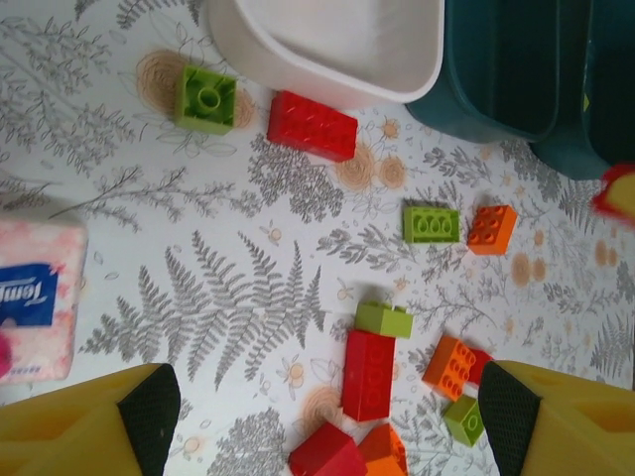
A vertical partition drawn in the image halfway between the green stud brick at (204, 98) and the pink packet at (36, 297) splits the picture in two. Which part holds the pink packet at (36, 297): left or right?
=> left
To bring the long red brick at (312, 124) horizontally closer to the green stud brick at (204, 98), is moving it leftward in the image the wrong way?
=> no
To narrow the gap between the pink packet at (36, 297) and the long red brick at (312, 124) by nudging only the long red brick at (312, 124), which side of the long red brick at (312, 124) do you touch, left or right, in the camera's view?
=> right
If a point cloud filter discards everything beyond a cutoff distance, which of the long red brick at (312, 124) or the pink packet at (36, 297) could survive while the other is cut?
=> the pink packet
